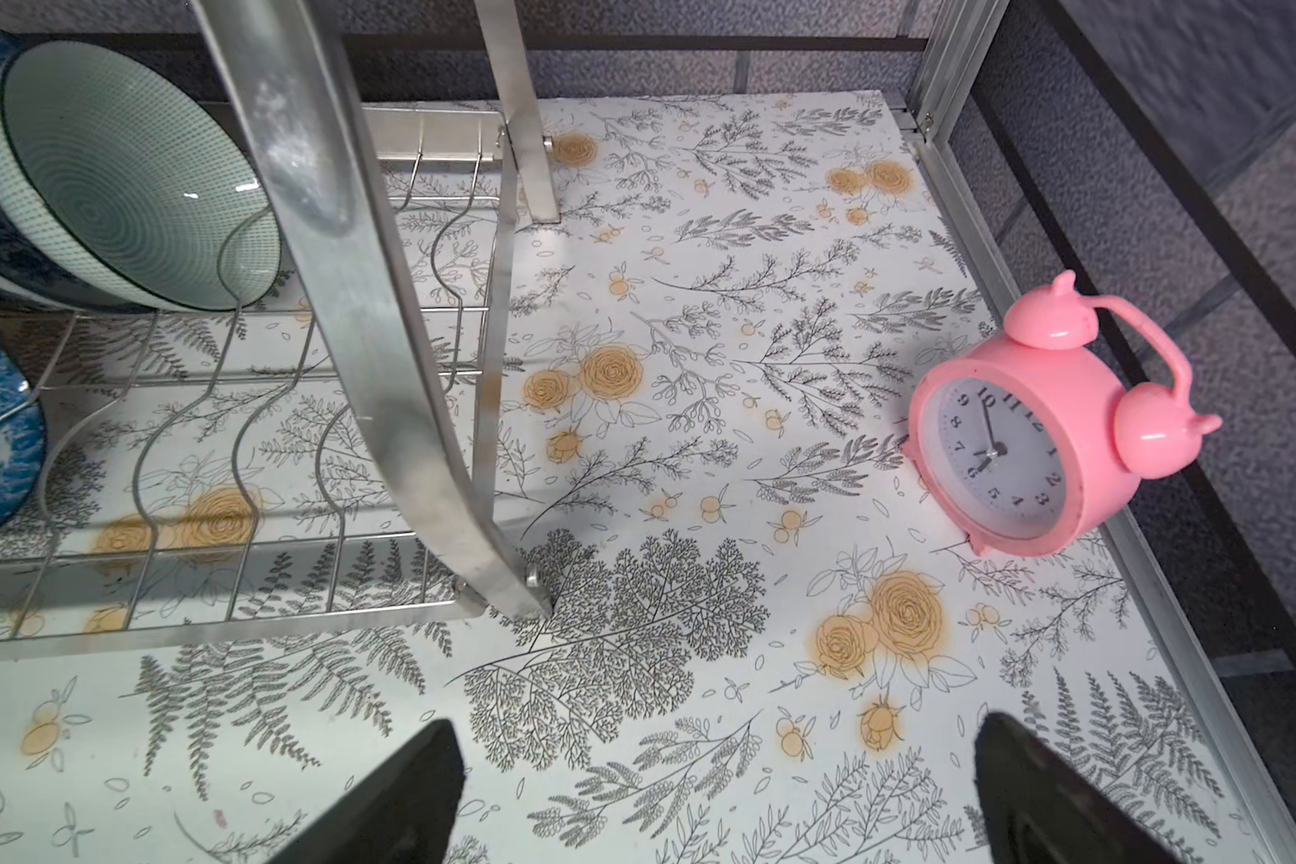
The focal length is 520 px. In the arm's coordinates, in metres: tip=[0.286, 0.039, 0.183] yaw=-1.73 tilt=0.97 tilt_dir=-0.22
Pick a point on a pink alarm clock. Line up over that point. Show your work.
Pink alarm clock: pixel (1026, 455)
Where the gripper would land: (686, 752)
Error right in the picture ≈ 0.163 m
Error up in the picture ≈ 0.123 m
Picture right, in the arm's axes = (cos(yaw), sin(yaw)) = (cos(-1.73), sin(-1.73)) = (-0.159, -0.987)
Picture up, in the arm's axes = (-sin(yaw), cos(yaw)) = (0.987, -0.159)
Move = error right × picture right + error up × picture up = 0.163 × (-0.159, -0.987) + 0.123 × (0.987, -0.159) = (0.095, -0.180) m
Goal = tip + move = (0.286, 0.039) + (0.095, -0.180) = (0.381, -0.141) m
Length of the move = √(0.095² + (-0.180)²) = 0.204 m
Lined up to begin with (within 0.02 m)? 0.204 ≥ 0.02, so no
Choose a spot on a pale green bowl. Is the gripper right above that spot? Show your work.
Pale green bowl: pixel (124, 182)
Where the gripper would land: (686, 752)
Error right in the picture ≈ -0.300 m
Error up in the picture ≈ 0.237 m
Picture right, in the arm's axes = (cos(yaw), sin(yaw)) = (cos(-1.73), sin(-1.73)) = (-0.159, -0.987)
Picture up, in the arm's axes = (-sin(yaw), cos(yaw)) = (0.987, -0.159)
Move = error right × picture right + error up × picture up = -0.300 × (-0.159, -0.987) + 0.237 × (0.987, -0.159) = (0.282, 0.258) m
Goal = tip + move = (0.286, 0.039) + (0.282, 0.258) = (0.568, 0.297) m
Length of the move = √(0.282² + 0.258²) = 0.382 m
Lined up (within 0.02 m)? 0.382 ≥ 0.02, so no
